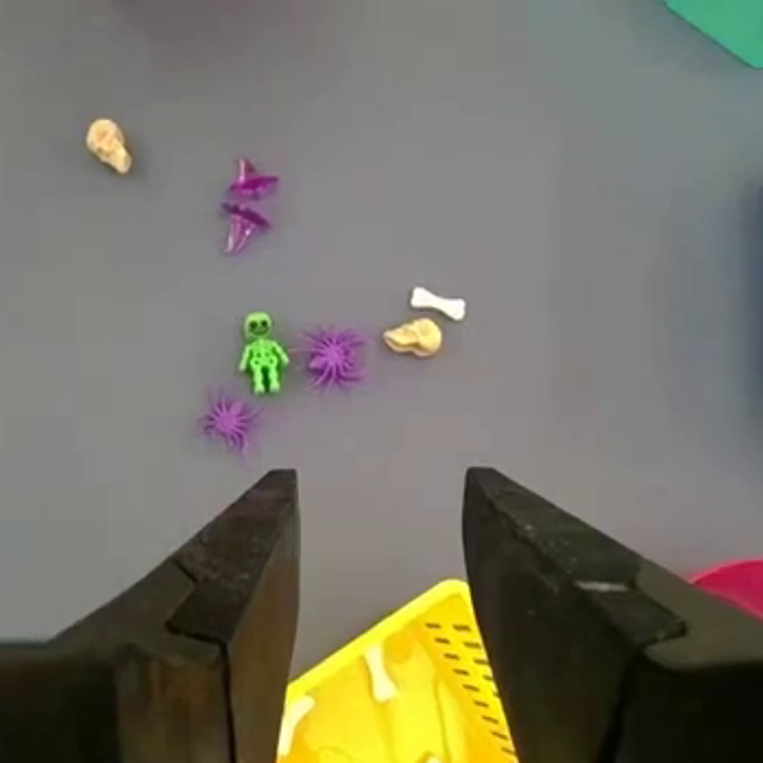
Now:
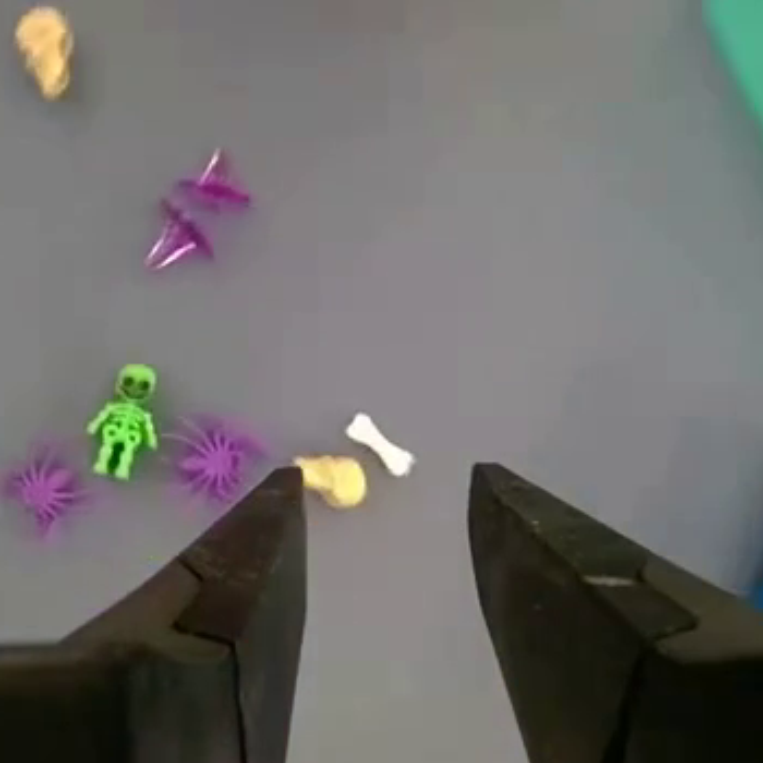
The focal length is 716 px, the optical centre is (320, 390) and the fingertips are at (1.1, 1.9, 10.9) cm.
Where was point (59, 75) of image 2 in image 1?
[124, 157]
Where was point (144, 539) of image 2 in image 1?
[308, 426]
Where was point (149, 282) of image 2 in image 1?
[236, 260]
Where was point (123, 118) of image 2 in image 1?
[173, 166]
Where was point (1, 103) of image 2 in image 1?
[94, 190]
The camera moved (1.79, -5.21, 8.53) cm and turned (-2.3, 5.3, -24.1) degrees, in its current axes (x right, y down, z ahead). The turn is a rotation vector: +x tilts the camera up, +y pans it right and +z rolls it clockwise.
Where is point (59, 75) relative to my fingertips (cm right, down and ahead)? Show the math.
In image 1: (124, 157)
Lens distortion: small
With the camera's turn undone = (124, 157) rotated by (2.3, -5.3, 24.1) degrees = (173, 43)
Parallax in x = 173 - 59 = 114 px
Pixels from centre = 173 - 320 = -147 px
Depth = (focal length * move right - pixels from centre * move ahead) / parallax = (716 * 1.79 - (-147) * 8.53) / 114 = (1281.64 - (-1253.91)) / 114 = 2535.55 / 114 = 22.2 cm
Right of the camera: about -8.2 cm
Down from the camera: about -9.9 cm
Offset = (right, down, depth) - fingertips = (-8.2, -9.9, 22.2) - (1.1, 1.9, 10.9) = (-9.3, -11.8, 11.3) cm
Between the fingers? no
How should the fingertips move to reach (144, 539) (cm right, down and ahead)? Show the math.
In image 1: (308, 426)
Lens distortion: small
With the camera's turn undone = (308, 426) rotated by (2.3, -5.3, 24.1) degrees = (236, 376)
Parallax in y = 376 - 539 = -163 px
Pixels from centre = 376 - 390 = -14 px
Depth = (focal length * move down - pixels from centre * move ahead) / parallax = (716 * (-5.21) - (-14) * 8.53) / (-163) = (-3730.36 - (-119.42)) / (-163) = -3610.94 / (-163) = 22.2 cm
Right of the camera = (x - centre x) * depth / focal length = (144 - 320) * 22.2 / 716 = -5.5 cm
Down from the camera = (y - centre y) * depth / focal length = (539 - 390) * 22.2 / 716 = 4.6 cm
Offset = (right, down, depth) - fingertips = (-5.5, 4.6, 22.2) - (1.1, 1.9, 10.9) = (-6.6, 2.7, 11.3) cm
Between the fingers? no
